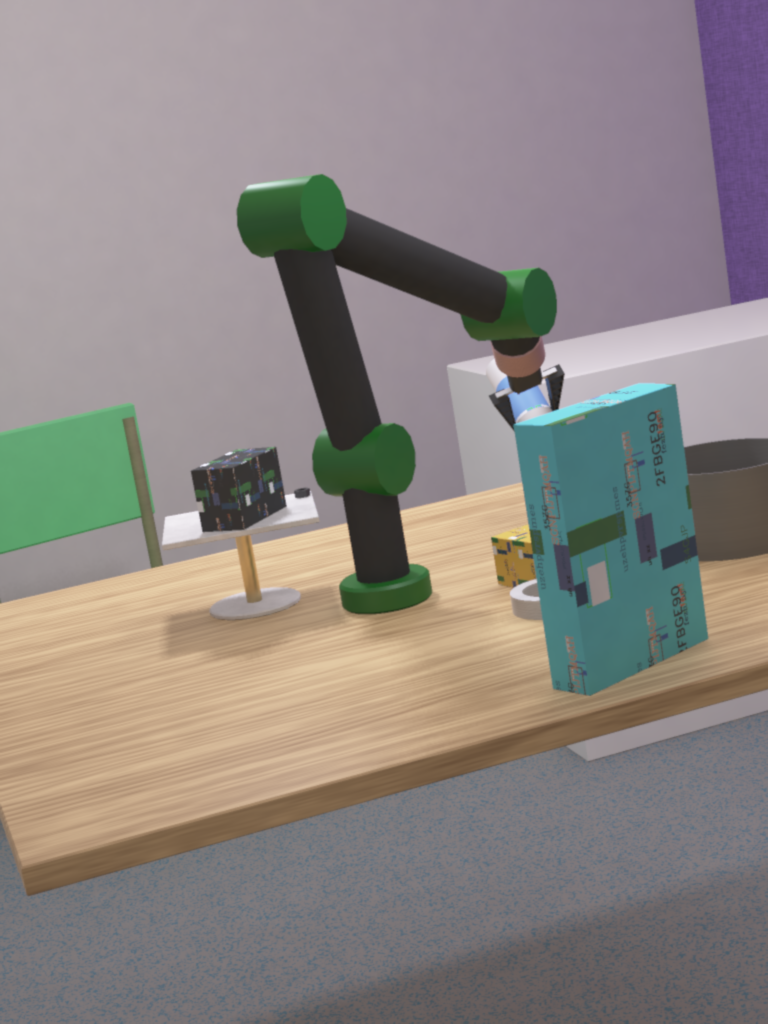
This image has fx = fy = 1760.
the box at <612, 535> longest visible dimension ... 29 centimeters
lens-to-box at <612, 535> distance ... 183 centimeters
